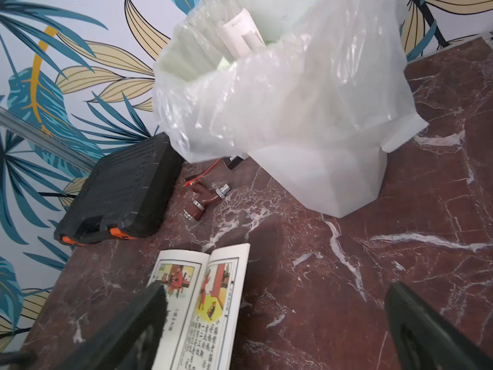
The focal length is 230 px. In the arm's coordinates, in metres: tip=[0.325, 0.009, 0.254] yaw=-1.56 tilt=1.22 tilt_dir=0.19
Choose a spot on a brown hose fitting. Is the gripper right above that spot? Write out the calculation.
Brown hose fitting: at (209, 196)
Going straight down, the gripper lands at: (370, 348)
Error right in the image: about -0.273 m
Error up in the image: about 0.256 m
Image right, in the arm's axes = (cos(yaw), sin(yaw)) = (cos(-1.56), sin(-1.56)) = (0.011, -1.000)
Image up, in the arm's axes = (-sin(yaw), cos(yaw)) = (1.000, 0.011)
Move = error right * image right + error up * image up = -0.273 * (0.011, -1.000) + 0.256 * (1.000, 0.011) = (0.253, 0.276) m
New position = tip + move = (0.325, 0.009) + (0.253, 0.276) = (0.578, 0.285) m
Length of the move = sqrt(0.253^2 + 0.276^2) = 0.374 m
Lined up (within 0.02 m)? 0.374 >= 0.02, so no
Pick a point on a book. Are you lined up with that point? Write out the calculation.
Book: at (202, 280)
Going straight down, the gripper lands at: (370, 348)
Error right in the image: about -0.253 m
Error up in the image: about 0.093 m
Image right, in the arm's axes = (cos(yaw), sin(yaw)) = (cos(-1.56), sin(-1.56)) = (0.011, -1.000)
Image up, in the arm's axes = (-sin(yaw), cos(yaw)) = (1.000, 0.011)
Move = error right * image right + error up * image up = -0.253 * (0.011, -1.000) + 0.093 * (1.000, 0.011) = (0.090, 0.254) m
New position = tip + move = (0.325, 0.009) + (0.090, 0.254) = (0.415, 0.263) m
Length of the move = sqrt(0.090^2 + 0.254^2) = 0.269 m
Lined up (within 0.02 m)? 0.269 >= 0.02, so no
